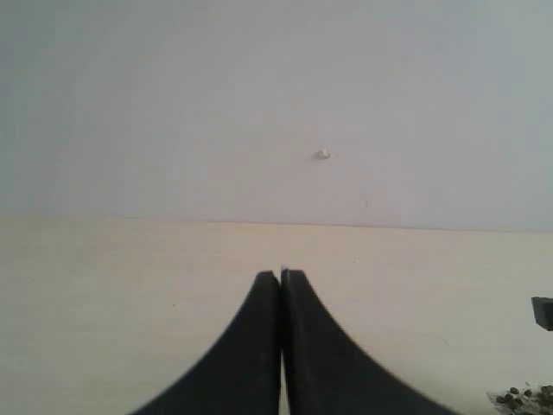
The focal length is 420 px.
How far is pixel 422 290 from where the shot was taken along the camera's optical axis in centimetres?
55.6

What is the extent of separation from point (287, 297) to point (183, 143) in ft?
1.916

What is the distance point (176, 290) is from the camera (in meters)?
0.519

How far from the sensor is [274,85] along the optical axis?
0.626 m

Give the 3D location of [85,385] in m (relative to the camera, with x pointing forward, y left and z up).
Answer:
(0.377, 0.166, -0.172)

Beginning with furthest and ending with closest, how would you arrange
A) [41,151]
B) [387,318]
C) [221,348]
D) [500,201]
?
[500,201]
[41,151]
[387,318]
[221,348]

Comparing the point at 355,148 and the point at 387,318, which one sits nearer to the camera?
the point at 387,318

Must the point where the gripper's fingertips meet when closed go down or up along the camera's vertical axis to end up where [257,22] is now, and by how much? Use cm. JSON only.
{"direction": "up", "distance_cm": 26.0}

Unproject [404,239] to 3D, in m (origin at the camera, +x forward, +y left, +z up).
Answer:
(0.694, -0.211, -0.084)

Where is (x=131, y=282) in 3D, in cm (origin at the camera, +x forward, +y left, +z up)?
(53.0, 17.7, -11.7)

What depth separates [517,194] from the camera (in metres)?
0.715

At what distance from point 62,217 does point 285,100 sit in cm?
40.2

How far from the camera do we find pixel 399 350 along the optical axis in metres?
0.445

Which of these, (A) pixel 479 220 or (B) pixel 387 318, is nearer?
(B) pixel 387 318

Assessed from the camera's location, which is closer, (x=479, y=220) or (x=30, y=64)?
(x=30, y=64)

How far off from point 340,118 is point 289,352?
1.919 ft

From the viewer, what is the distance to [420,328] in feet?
1.585

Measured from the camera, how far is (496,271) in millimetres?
619

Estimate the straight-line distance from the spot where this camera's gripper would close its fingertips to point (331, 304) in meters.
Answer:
0.413

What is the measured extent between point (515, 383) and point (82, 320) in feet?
1.448

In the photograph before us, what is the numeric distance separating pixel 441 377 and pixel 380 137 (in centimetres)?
36.2

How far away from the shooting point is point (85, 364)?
399mm

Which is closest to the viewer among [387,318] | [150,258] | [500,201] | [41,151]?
[387,318]

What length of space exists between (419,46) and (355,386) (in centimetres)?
62.5

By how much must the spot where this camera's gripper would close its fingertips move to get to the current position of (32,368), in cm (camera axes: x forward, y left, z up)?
(26.9, 22.1, -13.2)

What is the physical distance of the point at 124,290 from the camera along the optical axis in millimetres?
513

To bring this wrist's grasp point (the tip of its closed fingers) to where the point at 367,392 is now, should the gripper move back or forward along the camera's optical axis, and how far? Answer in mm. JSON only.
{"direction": "back", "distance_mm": 57}
